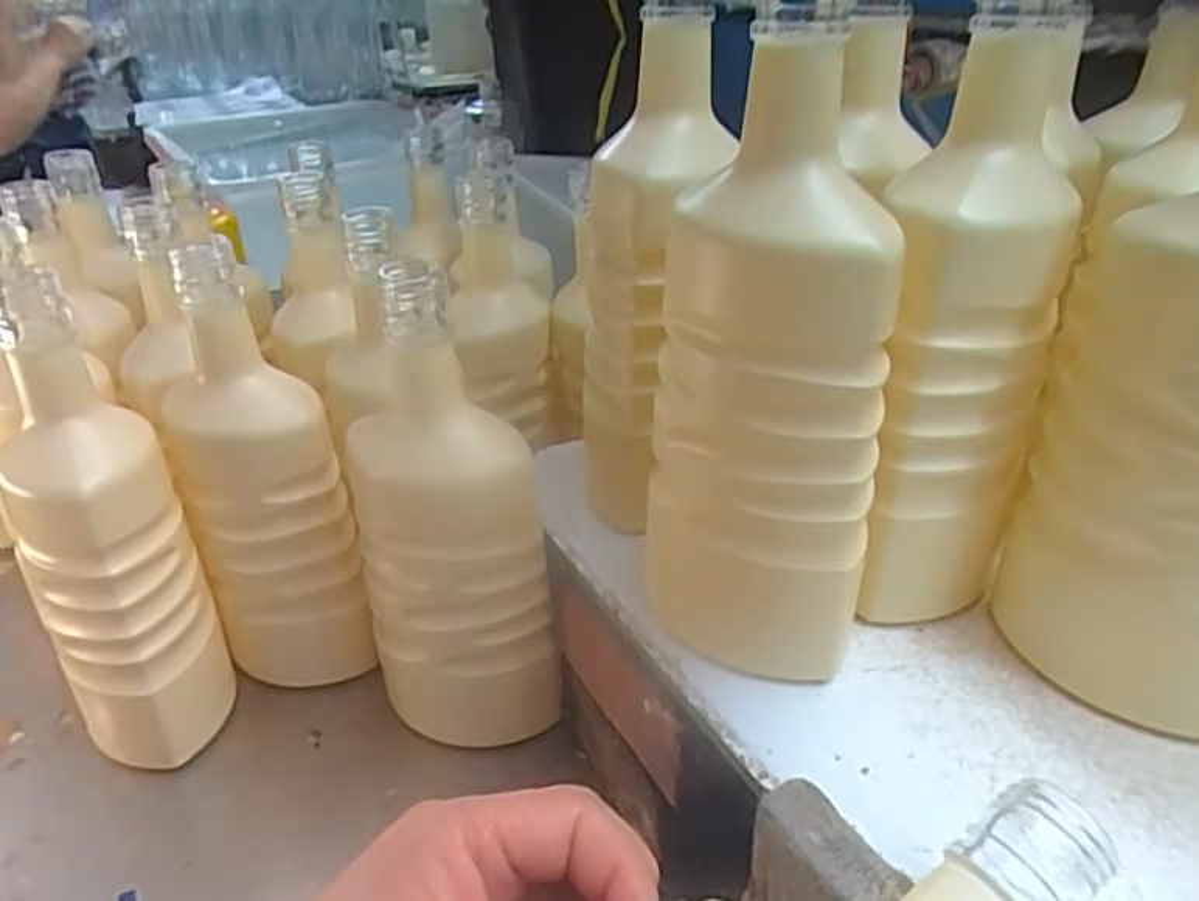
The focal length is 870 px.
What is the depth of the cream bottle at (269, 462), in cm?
48.3
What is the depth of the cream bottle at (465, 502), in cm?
44.1
